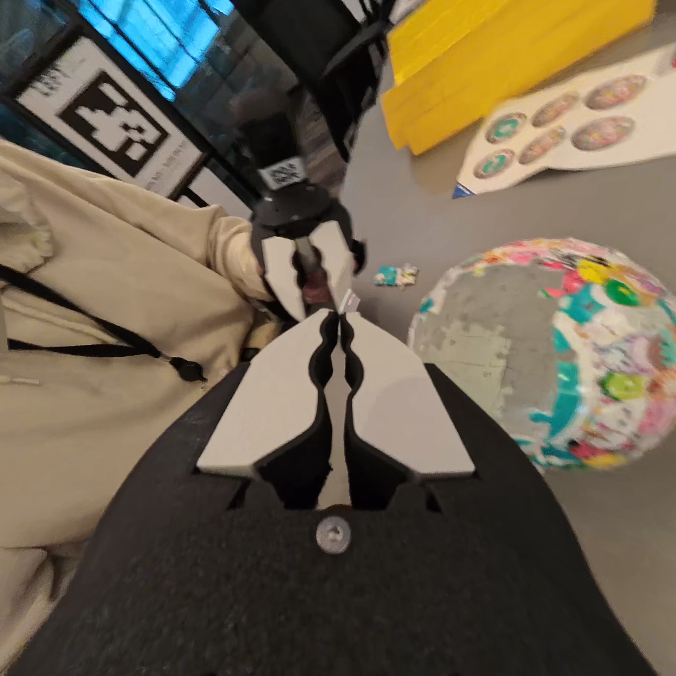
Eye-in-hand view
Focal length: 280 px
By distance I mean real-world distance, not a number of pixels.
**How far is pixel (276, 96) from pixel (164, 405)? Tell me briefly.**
Just about 0.360 meters.

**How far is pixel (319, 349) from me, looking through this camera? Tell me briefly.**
0.100 meters from the camera.

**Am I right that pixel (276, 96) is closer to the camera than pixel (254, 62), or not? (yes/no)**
yes

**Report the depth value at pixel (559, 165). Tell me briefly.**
It's 0.282 meters away.

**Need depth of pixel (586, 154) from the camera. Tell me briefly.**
Close to 0.278 meters.

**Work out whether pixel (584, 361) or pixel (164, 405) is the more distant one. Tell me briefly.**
Pixel (164, 405) sits farther back.

